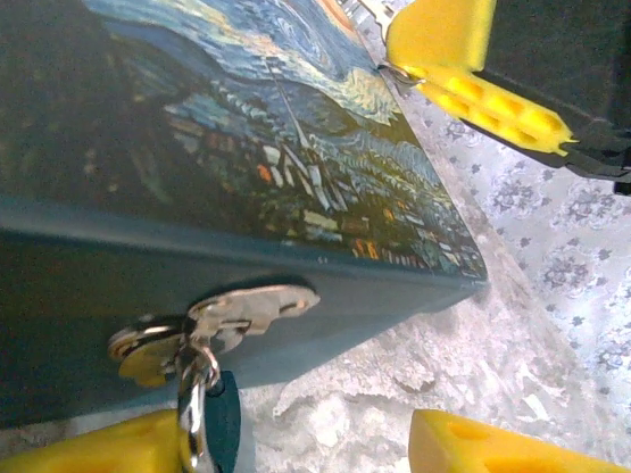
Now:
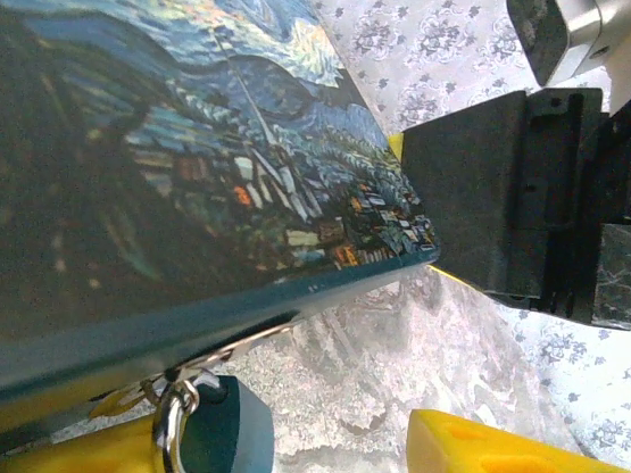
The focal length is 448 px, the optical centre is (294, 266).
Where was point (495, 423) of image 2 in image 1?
[543, 414]
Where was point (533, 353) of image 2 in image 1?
[590, 360]
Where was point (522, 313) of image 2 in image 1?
[576, 320]
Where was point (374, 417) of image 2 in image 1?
[424, 382]
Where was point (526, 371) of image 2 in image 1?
[582, 377]
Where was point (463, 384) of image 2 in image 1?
[511, 373]
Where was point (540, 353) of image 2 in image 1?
[597, 360]
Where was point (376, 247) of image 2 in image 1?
moved
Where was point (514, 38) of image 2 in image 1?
hidden
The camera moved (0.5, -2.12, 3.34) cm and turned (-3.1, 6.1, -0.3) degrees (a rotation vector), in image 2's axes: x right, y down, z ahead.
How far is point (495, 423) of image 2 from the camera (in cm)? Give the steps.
Same point in image 1: (543, 414)
Lens distortion: small
Without the rotation = (543, 414) rotated by (3.1, -6.1, 0.3) degrees = (480, 382)
Shift in y = 382 − 423 = -41 px
Pixels from centre = 382 − 266 = 116 px
Depth = (focal length × move down − pixels from centre × move ahead) ÷ shift = (448 × (-2.12) − 116 × 3.34) ÷ (-41) = (-949.76 − 387.44) ÷ (-41) = -1337.2 ÷ (-41) = 32.6 cm
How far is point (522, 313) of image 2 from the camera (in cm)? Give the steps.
Same point in image 1: (576, 320)
Lens distortion: small
Without the rotation = (576, 320) rotated by (3.1, -6.1, 0.3) degrees = (512, 294)
Shift in y = 294 − 313 = -19 px
Pixels from centre = 294 − 266 = 28 px
Depth = (focal length × move down − pixels from centre × move ahead) ÷ shift = (448 × (-2.12) − 28 × 3.34) ÷ (-19) = (-949.76 − 93.52) ÷ (-19) = -1043.28 ÷ (-19) = 54.9 cm
